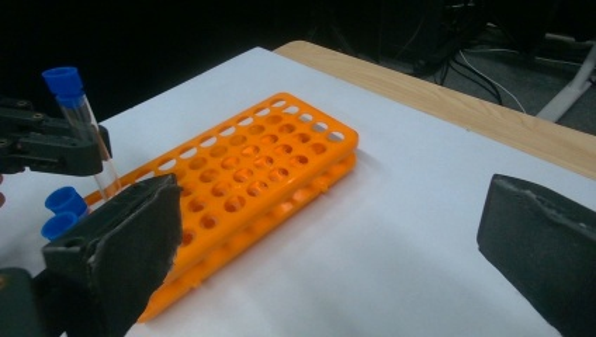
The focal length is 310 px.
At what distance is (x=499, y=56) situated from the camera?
1.62 meters

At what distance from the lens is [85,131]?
18.5 centimetres

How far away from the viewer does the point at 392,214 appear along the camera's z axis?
10.86 inches

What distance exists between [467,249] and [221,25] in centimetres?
117.0

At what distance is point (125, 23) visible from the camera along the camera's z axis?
0.88 m

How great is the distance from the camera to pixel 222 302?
238 millimetres

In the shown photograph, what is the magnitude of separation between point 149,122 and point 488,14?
1972 millimetres

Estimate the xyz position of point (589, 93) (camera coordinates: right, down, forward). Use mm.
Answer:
(1270, -324, 1321)

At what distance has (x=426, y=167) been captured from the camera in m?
0.31

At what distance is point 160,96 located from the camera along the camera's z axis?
48.5cm

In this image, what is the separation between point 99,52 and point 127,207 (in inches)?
38.98

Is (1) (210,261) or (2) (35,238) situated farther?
(2) (35,238)

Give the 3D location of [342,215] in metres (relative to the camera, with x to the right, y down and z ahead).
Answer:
(0.041, 0.044, 0.282)

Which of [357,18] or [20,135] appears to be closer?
[20,135]

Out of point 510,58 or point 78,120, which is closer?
point 78,120

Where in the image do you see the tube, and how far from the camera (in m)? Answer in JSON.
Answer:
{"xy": [87, 132], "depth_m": 0.186}

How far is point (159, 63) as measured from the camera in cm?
99.6

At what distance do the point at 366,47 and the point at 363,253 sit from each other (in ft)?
4.71
